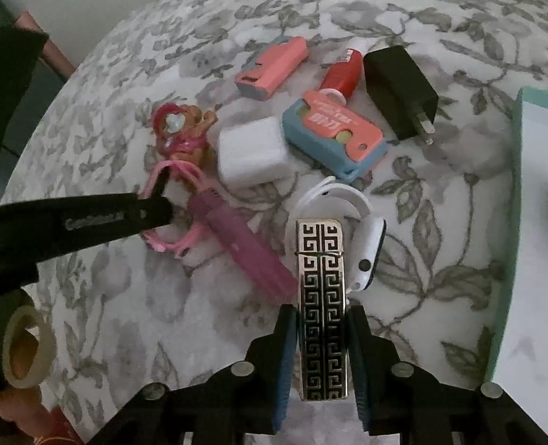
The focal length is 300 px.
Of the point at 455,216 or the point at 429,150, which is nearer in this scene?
the point at 455,216

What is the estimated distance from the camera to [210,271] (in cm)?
18.9

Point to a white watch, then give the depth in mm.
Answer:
(361,233), 144 mm

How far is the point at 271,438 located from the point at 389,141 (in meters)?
0.198

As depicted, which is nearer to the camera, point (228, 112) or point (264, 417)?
point (264, 417)

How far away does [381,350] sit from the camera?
83 mm

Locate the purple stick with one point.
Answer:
[245, 243]

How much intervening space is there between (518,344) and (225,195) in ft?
0.678

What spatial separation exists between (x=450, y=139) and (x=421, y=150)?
0.075ft

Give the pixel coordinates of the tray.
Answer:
[510, 233]

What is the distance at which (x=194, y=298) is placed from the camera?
0.186 metres

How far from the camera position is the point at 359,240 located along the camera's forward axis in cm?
14.3

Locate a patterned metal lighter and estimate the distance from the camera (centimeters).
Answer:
(323, 306), 11.6 centimeters

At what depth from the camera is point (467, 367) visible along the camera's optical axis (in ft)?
0.374

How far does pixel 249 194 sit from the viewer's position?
0.200m

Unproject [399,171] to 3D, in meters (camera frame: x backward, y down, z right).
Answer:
(-0.167, -0.032, 0.076)

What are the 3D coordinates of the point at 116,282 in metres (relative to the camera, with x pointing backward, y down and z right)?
(-0.220, 0.048, -0.134)

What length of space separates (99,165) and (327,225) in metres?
0.295

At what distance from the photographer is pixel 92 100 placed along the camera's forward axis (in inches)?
15.61

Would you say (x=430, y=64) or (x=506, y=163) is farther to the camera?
(x=430, y=64)

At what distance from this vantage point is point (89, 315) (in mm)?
221
